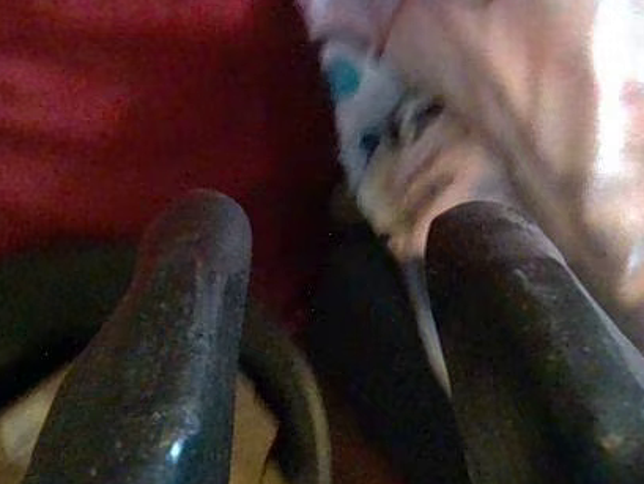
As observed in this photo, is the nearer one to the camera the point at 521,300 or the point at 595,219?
the point at 521,300

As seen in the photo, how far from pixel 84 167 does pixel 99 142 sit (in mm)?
23

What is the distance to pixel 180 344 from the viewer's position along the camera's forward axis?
64 millimetres

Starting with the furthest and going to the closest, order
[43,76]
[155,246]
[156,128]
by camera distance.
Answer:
[156,128]
[43,76]
[155,246]

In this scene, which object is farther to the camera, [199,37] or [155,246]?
[199,37]

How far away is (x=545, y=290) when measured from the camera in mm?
74

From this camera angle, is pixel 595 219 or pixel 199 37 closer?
pixel 595 219

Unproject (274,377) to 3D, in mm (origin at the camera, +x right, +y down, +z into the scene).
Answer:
(-33, 91, 435)

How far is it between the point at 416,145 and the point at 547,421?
1.047 ft

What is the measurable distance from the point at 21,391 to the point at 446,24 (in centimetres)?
42.3

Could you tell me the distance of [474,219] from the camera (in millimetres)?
92

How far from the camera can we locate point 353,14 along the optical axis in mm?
358

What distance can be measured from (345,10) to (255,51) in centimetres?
7.7

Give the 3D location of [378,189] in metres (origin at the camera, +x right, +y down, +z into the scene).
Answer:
(0.036, -0.034, 0.414)

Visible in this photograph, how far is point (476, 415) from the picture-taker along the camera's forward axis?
0.085 metres

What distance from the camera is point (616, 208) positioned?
0.284 metres

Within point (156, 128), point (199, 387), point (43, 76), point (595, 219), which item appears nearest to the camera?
point (199, 387)

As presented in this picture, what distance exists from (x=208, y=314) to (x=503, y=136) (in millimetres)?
274

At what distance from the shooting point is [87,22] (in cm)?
31.8

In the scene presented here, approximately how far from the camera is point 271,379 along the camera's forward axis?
437mm

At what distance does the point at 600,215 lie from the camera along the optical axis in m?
0.287

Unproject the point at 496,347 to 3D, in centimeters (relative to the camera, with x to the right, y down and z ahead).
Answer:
(2.0, 1.2, 7.6)
